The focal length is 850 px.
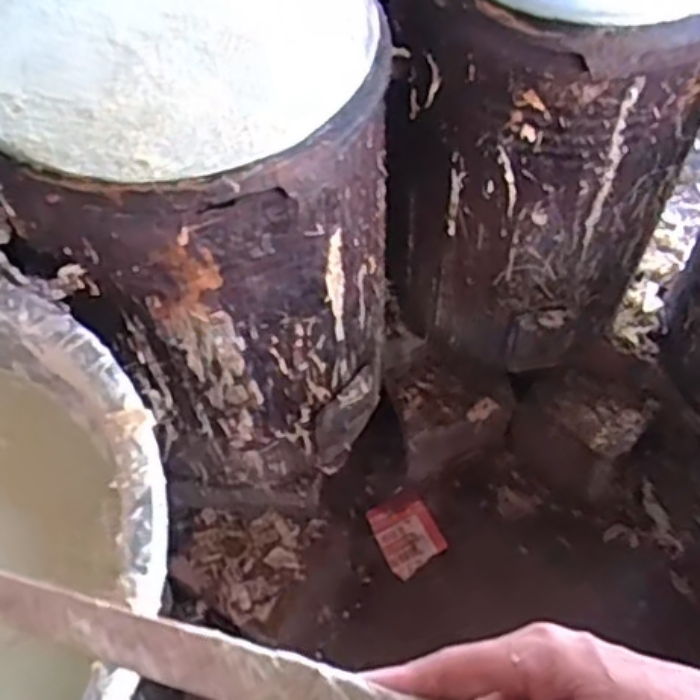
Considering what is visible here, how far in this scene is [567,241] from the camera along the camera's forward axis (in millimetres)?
995

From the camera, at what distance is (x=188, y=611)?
1.20 m

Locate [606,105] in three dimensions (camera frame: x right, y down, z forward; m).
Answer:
(0.255, -0.243, 0.814)

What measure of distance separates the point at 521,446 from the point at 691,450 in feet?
0.92

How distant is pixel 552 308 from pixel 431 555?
506mm

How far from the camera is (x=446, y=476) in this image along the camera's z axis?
1.46 metres

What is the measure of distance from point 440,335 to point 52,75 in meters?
0.68

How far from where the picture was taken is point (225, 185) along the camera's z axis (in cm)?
68.2

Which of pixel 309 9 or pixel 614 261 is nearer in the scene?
pixel 309 9

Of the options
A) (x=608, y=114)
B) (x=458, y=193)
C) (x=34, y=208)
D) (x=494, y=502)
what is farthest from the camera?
(x=494, y=502)

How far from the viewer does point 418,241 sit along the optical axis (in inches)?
44.27

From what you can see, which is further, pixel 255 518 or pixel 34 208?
pixel 255 518

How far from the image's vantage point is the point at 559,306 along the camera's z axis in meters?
1.10

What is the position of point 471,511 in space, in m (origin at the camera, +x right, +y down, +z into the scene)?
(0.210, 0.276, 1.456)

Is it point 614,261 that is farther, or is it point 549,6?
point 614,261

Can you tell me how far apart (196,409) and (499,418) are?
62.3cm

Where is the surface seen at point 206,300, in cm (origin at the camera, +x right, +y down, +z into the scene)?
(-13.3, -4.6, 79.9)

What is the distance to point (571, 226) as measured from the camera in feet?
3.19

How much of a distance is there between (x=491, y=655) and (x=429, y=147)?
0.72 meters

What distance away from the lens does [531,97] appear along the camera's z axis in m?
0.82

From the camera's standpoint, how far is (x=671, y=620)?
4.411 feet

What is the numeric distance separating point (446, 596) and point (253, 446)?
1.749ft

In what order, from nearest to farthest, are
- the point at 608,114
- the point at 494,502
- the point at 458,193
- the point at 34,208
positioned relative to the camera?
1. the point at 34,208
2. the point at 608,114
3. the point at 458,193
4. the point at 494,502
